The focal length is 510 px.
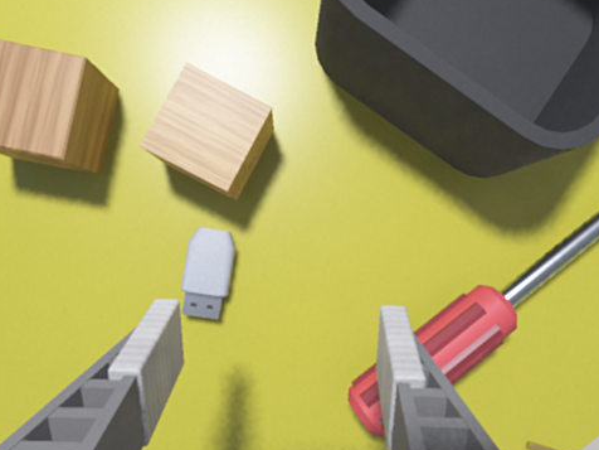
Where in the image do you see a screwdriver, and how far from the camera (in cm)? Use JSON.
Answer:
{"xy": [487, 313], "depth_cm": 18.6}

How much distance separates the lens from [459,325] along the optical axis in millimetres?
186

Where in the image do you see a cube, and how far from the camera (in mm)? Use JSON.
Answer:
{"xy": [210, 131], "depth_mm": 176}

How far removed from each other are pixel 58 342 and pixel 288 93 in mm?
133

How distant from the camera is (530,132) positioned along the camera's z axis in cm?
14.9

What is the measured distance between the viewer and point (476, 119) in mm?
159

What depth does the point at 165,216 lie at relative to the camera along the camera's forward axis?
0.207 m

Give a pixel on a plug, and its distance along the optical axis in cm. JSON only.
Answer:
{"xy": [208, 272], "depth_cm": 19.7}

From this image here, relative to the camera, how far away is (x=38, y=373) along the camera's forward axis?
203 millimetres

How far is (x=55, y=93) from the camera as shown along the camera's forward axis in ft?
0.568

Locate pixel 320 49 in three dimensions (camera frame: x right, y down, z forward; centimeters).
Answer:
(0.8, -6.8, 19.9)

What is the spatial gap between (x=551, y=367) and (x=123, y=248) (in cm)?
18.1

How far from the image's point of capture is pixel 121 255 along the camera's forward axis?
206 millimetres

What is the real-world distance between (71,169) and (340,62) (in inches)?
4.45

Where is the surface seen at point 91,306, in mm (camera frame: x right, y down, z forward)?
(-81, 32, 205)

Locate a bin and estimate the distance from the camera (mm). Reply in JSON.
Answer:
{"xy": [503, 27], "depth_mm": 211}

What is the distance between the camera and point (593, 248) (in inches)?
8.30
